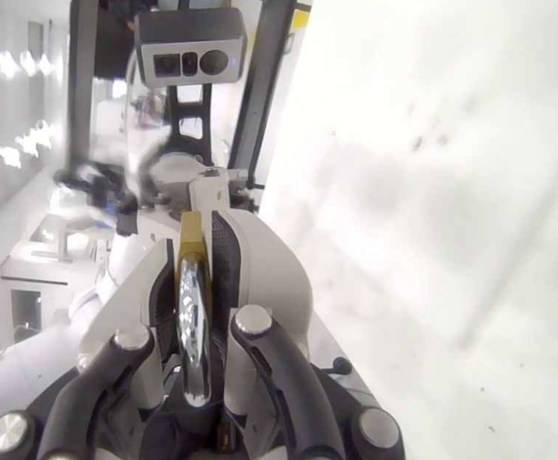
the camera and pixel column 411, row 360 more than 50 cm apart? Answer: no
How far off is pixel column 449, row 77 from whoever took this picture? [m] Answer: 0.281
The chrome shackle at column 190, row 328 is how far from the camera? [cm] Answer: 10.0
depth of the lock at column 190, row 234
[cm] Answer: 11.3
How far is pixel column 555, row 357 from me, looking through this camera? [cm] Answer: 19.4
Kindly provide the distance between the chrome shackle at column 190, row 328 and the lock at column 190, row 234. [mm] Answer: 31
